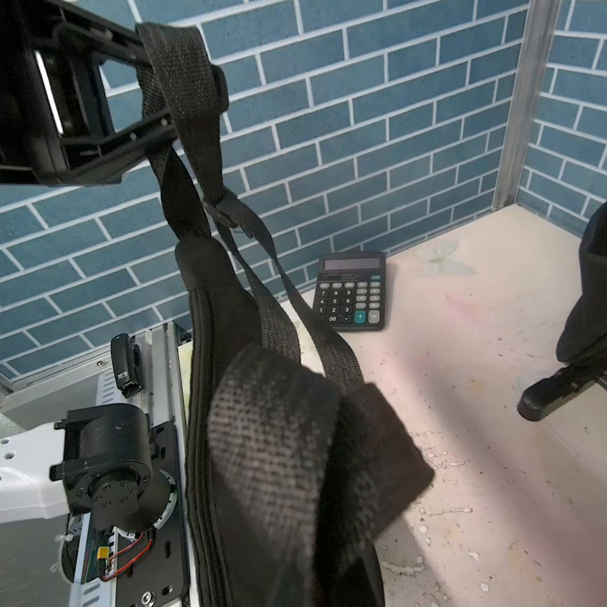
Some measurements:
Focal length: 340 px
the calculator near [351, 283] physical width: 11.7 cm
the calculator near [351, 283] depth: 57.2 cm
